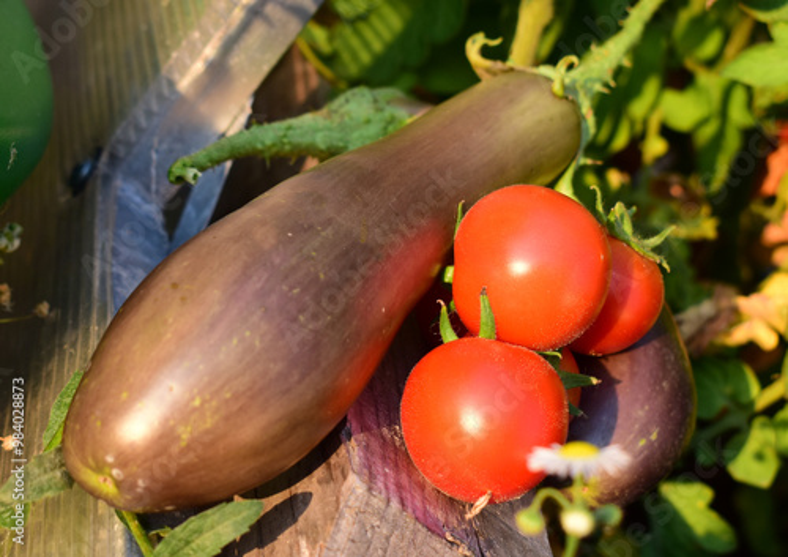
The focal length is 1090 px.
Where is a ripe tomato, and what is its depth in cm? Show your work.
Location: (481, 417)
Edges: (420, 471), (546, 362)
Apparent size = sqrt((546 - 420)**2 + (471 - 362)**2) = 167 px
Actual size ~ 4.9 cm
Depth = focal length * actual size / apparent size = 1090 * 4.9 / 167 = 32.0 cm
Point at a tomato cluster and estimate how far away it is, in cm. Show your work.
Location: (533, 317)
Edges: (445, 491), (583, 207)
Apparent size = sqrt((583 - 445)**2 + (491 - 207)**2) = 316 px
Actual size ~ 9.6 cm
Depth = focal length * actual size / apparent size = 1090 * 9.6 / 316 = 33.1 cm
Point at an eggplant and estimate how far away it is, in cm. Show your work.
Location: (295, 305)
Edges: (82, 485), (550, 82)
Apparent size = sqrt((550 - 82)**2 + (485 - 82)**2) = 618 px
Actual size ~ 17.9 cm
Depth = focal length * actual size / apparent size = 1090 * 17.9 / 618 = 31.6 cm
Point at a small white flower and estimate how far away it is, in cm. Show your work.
Location: (577, 459)
Edges: (528, 459), (629, 459)
Apparent size = 629 - 528 = 101 px
Actual size ~ 2.5 cm
Depth = focal length * actual size / apparent size = 1090 * 2.5 / 101 = 27.0 cm
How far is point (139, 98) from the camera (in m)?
0.461
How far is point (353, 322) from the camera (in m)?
0.326
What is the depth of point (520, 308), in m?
0.335
